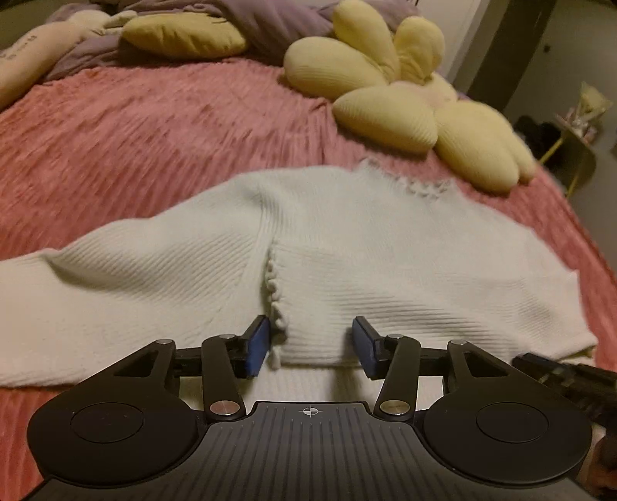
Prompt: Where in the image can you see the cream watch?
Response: no cream watch in this image

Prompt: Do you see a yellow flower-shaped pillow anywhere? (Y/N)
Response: Y

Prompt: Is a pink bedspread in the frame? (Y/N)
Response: Y

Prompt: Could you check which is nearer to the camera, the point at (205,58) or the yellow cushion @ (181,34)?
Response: the yellow cushion @ (181,34)

